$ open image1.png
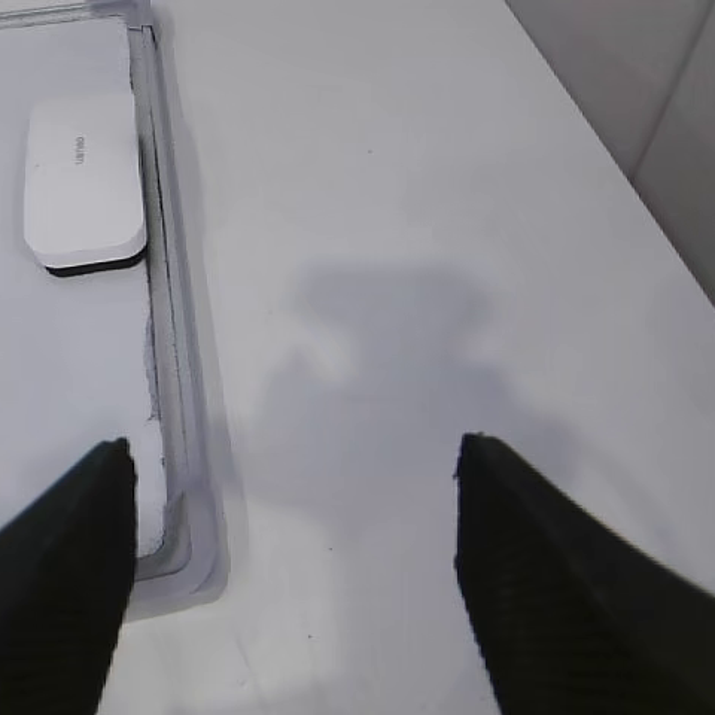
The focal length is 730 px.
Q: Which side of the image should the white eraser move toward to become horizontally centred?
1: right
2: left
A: 1
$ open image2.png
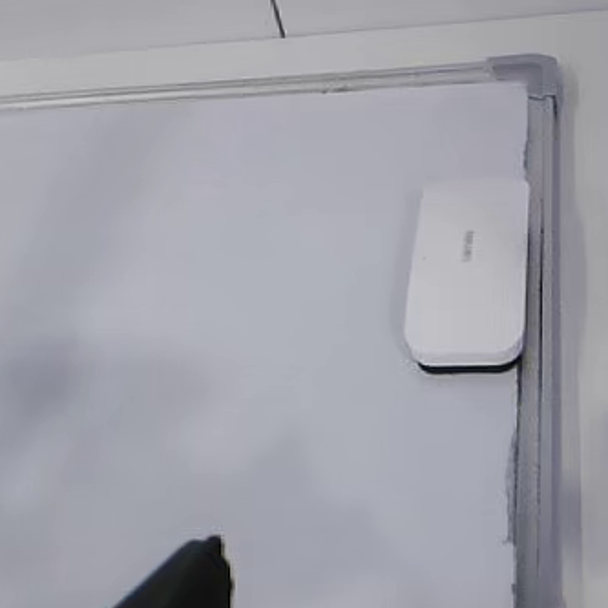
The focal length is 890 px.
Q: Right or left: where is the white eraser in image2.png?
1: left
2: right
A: 2
